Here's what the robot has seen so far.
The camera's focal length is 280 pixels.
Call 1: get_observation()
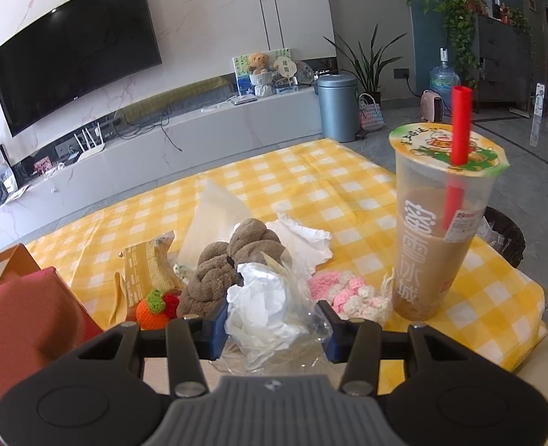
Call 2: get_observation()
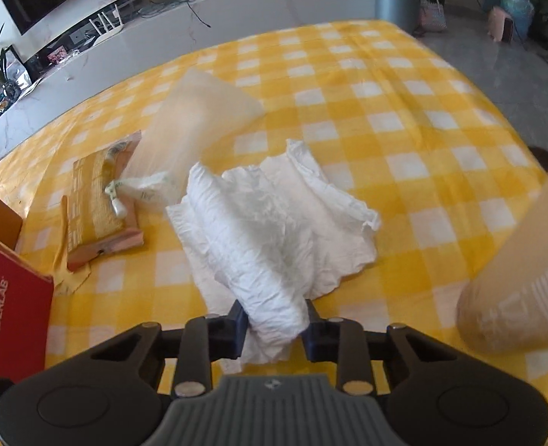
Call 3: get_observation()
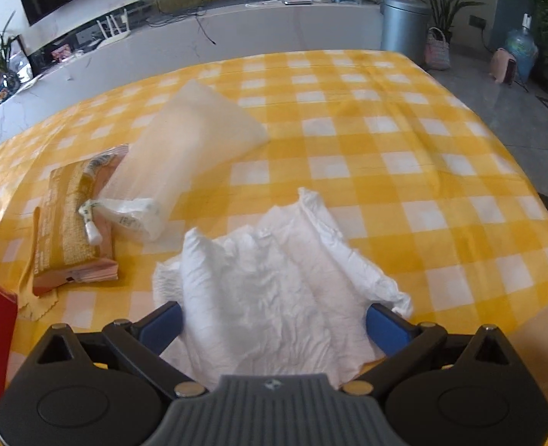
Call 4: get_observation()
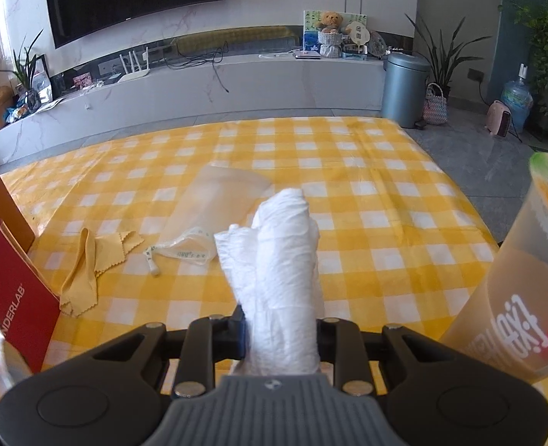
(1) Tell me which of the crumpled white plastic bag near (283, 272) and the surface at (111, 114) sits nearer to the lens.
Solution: The crumpled white plastic bag near (283, 272) sits closer.
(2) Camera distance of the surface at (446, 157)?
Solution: Close to 112.4 cm.
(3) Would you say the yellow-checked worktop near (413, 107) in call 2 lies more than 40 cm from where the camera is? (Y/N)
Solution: N
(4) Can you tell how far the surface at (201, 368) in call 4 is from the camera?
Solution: I'd say 6.2 cm.
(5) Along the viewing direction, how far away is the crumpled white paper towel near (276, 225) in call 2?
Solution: Somewhere near 14.0 cm.
